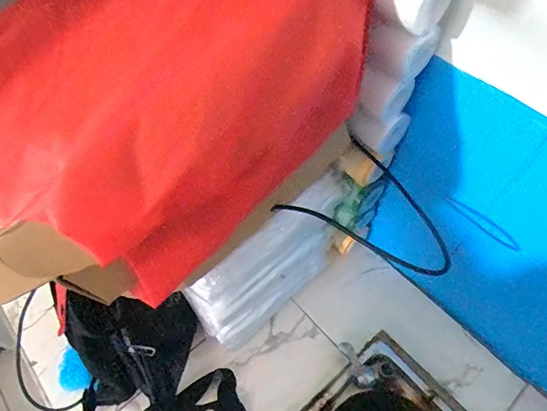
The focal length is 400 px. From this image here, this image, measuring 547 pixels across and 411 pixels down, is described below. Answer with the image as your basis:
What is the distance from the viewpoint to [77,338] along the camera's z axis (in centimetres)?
49.6

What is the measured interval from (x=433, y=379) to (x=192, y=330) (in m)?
0.39

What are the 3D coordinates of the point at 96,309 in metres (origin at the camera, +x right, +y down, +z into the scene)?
(-0.211, 0.123, 0.474)

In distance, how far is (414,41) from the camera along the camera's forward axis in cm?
39.3

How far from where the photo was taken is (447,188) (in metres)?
0.55

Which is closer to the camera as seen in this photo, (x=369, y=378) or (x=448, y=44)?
(x=448, y=44)

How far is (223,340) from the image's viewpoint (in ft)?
2.03

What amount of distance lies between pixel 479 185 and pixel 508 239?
85 millimetres

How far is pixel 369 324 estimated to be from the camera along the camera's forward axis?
70.9 centimetres

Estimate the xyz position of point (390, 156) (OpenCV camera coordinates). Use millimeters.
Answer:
(167, -69, 570)

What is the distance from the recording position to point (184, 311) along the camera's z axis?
0.57m

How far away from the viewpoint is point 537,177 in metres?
0.47

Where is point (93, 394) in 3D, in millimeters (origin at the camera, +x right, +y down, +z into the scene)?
(-270, 284, 599)

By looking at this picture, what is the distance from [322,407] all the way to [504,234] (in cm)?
37.0

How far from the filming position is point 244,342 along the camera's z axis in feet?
2.18

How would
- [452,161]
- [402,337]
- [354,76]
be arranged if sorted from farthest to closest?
1. [402,337]
2. [452,161]
3. [354,76]

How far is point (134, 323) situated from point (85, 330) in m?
0.06

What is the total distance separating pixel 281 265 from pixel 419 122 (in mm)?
288

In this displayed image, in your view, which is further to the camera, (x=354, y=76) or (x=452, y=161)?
(x=452, y=161)

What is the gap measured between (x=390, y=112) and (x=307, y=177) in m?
0.13

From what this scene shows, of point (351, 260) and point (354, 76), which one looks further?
point (351, 260)

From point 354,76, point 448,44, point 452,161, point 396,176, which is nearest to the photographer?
point 354,76

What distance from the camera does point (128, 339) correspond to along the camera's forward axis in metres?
0.54
